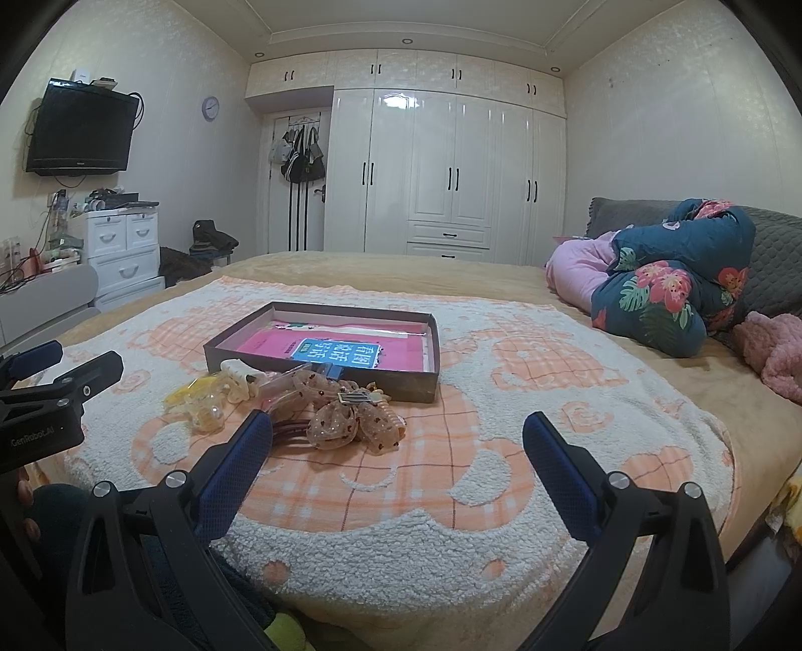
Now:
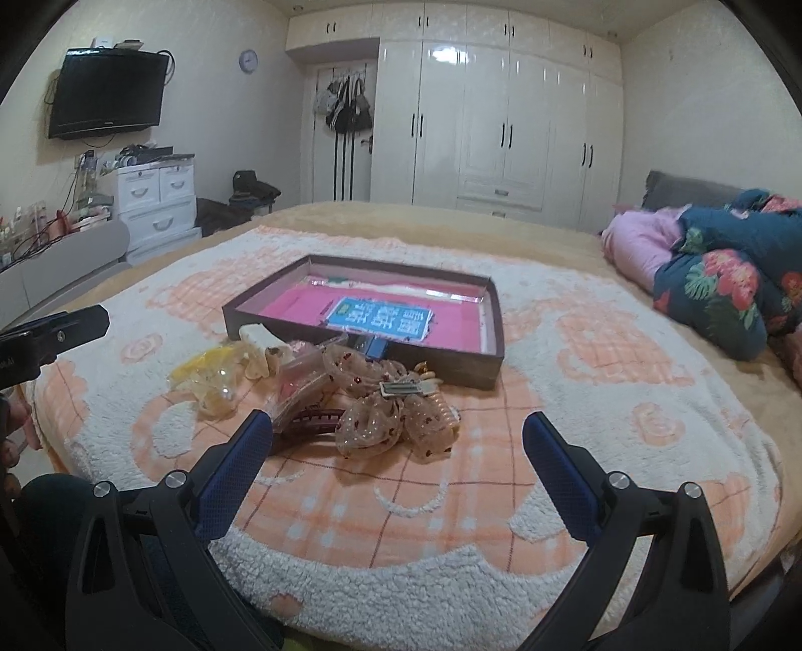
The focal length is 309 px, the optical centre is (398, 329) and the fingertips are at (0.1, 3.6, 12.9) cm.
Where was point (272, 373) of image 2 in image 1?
[252, 396]
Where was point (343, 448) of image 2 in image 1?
[313, 441]
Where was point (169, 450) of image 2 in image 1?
[168, 458]
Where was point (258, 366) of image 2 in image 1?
[239, 392]
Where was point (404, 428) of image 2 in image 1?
[359, 428]
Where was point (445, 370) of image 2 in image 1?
[392, 389]
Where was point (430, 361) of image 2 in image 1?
[378, 382]
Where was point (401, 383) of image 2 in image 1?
[355, 394]
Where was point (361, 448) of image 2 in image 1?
[327, 441]
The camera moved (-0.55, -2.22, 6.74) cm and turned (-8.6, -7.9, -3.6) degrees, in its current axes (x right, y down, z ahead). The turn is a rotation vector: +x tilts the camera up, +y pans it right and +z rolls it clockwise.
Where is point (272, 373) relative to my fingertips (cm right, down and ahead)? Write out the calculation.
In image 1: (252, 396)
Lens distortion: too large to triangulate
Estimated depth ~ 25.0 cm
Right of the camera ~ -10.9 cm
Down from the camera ~ 3.8 cm
From the fingertips = (right, down, depth) - fingertips = (-10.9, 3.8, 25.0) - (0.1, 3.6, 12.9) = (-11.0, 0.2, 12.1) cm
Would the fingertips close on that exact spot? no
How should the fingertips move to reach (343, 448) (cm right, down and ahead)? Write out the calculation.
In image 1: (313, 441)
Lens distortion: small
Corrected for the turn = (313, 441) rotated by (8.6, 7.9, 3.6) degrees = (355, 385)
Disparity in y = 385 - 448 = -63 px
Pixels from centre = 385 - 329 = 56 px
Depth = (focal length * move down - pixels from centre * move ahead) / disparity = (309 * (-2.22) - 56 * 6.74) / (-63) = (-685.98 - 377.44) / (-63) = -1063.42 / (-63) = 16.9 cm
Right of the camera ~ -3.2 cm
Down from the camera ~ 7.0 cm
From the fingertips = (right, down, depth) - fingertips = (-3.2, 7.0, 16.9) - (0.1, 3.6, 12.9) = (-3.3, 3.4, 4.0) cm
Would the fingertips close on that exact spot? no
